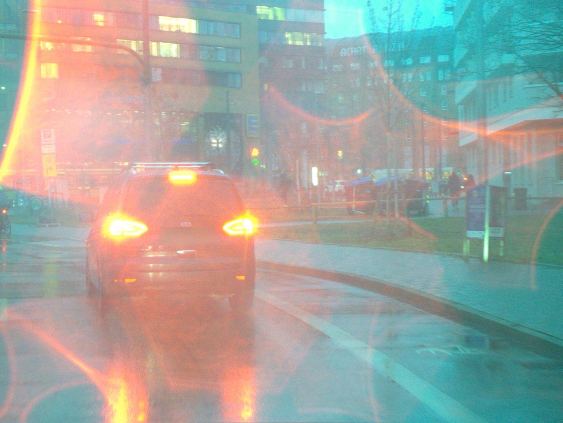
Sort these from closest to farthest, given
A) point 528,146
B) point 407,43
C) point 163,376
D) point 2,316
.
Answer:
point 163,376 → point 407,43 → point 2,316 → point 528,146

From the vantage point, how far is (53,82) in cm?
4691

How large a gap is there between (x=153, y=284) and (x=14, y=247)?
34.9 meters

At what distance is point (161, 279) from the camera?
43.4 feet

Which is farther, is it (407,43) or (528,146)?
(528,146)

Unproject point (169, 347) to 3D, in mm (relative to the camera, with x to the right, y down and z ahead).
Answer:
(-1222, 1469, 13190)

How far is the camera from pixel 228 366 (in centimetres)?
1327

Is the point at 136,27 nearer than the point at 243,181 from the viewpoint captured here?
No

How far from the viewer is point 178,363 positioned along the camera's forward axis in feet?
43.3

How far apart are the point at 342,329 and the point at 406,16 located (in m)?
16.1

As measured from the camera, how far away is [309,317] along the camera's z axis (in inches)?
537

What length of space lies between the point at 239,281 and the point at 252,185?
3.52ft

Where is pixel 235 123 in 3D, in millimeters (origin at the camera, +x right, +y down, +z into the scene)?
(-506, -968, 13356)

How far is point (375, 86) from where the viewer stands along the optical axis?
2783 cm

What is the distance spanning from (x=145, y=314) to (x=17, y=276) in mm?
34894

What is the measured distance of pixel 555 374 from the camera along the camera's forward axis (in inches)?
411

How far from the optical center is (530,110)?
184ft

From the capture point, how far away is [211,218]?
13.4 m

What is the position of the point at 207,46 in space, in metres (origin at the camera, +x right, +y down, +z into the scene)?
(-0.82, -1.80, 13.27)

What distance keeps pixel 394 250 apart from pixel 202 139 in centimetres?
1223

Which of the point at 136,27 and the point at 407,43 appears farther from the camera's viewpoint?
the point at 136,27

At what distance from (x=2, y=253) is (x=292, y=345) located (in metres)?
35.1

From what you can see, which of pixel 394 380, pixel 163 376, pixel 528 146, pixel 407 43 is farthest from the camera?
pixel 528 146
